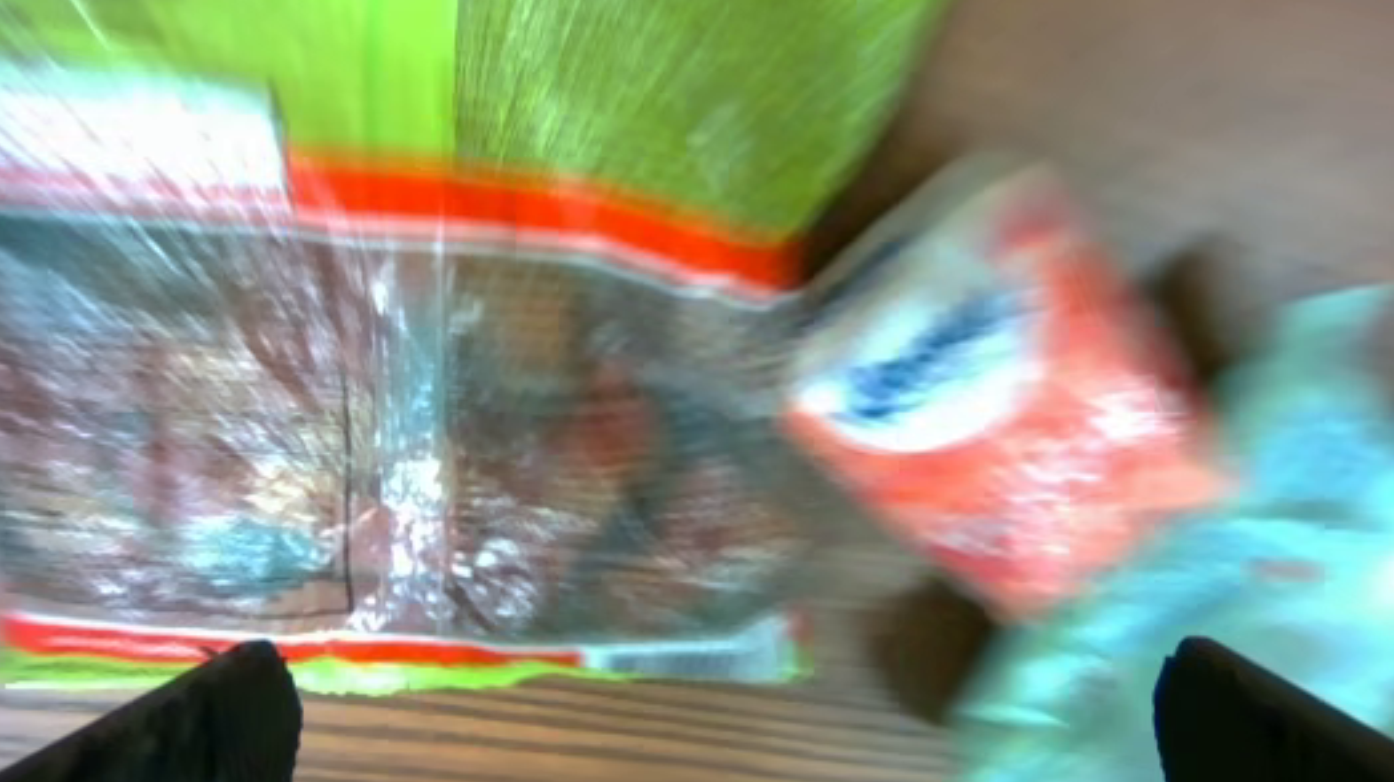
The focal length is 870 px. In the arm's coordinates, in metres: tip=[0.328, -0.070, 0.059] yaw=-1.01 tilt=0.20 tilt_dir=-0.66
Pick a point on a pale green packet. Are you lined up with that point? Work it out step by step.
Pale green packet: pixel (1352, 575)
Spot straight below the gripper: (670, 488)
Error right in the image ≈ 0.129 m
Error up in the image ≈ -0.027 m
Image right, in the arm's axes = (cos(yaw), sin(yaw)) = (cos(-1.01), sin(-1.01)) = (0.532, -0.847)
Image up, in the arm's axes = (-sin(yaw), cos(yaw)) = (0.847, 0.532)
Move = error right · image right + error up · image up = 0.129 · (0.532, -0.847) + (-0.027) · (0.847, 0.532) = (0.046, -0.124) m
Goal = tip + move = (0.328, -0.070) + (0.046, -0.124) = (0.374, -0.194) m
Length of the move = √(0.046² + (-0.124)²) = 0.132 m
Lined up (within 0.02 m)? 0.132 ≥ 0.02, so no
